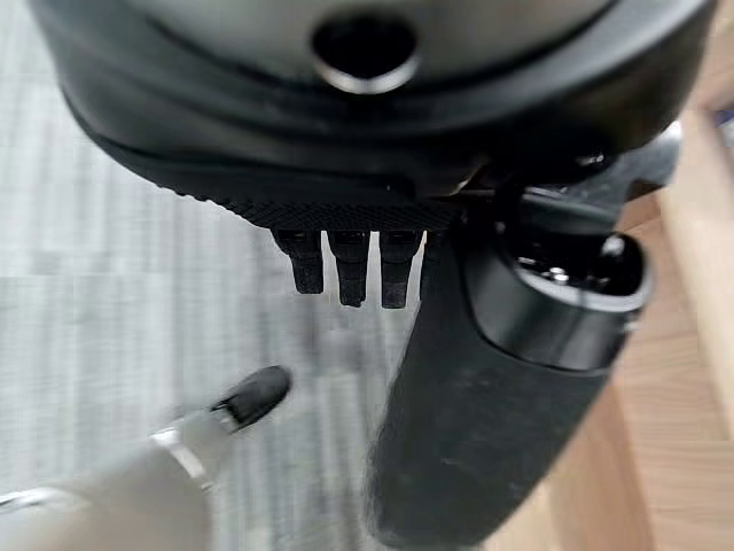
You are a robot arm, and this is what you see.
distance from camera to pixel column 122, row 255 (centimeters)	56.3
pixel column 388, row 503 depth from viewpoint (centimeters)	8.3
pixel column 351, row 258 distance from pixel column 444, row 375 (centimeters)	10.3
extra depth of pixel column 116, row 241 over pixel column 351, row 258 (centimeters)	40.8
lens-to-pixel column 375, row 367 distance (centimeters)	64.2
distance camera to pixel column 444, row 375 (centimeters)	6.2
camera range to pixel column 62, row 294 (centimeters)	52.5
